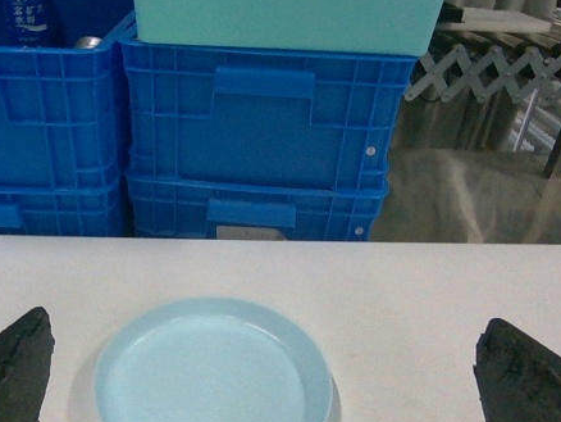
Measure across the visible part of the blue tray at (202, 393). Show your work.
Actual size ≈ 18.1 cm
Endpoints: (95, 393), (333, 393)
Size in the image = 333 − 95 = 238 px
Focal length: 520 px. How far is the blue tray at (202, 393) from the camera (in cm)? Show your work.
Distance = focal length × actual size ÷ size in the image = 520 × 18.1 ÷ 238 = 39.5 cm
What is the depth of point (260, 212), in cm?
61.1
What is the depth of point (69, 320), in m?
0.471
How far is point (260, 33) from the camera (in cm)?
51.6
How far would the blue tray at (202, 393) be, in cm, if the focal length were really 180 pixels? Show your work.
Distance = focal length × actual size ÷ size in the image = 180 × 18.1 ÷ 238 = 13.7 cm
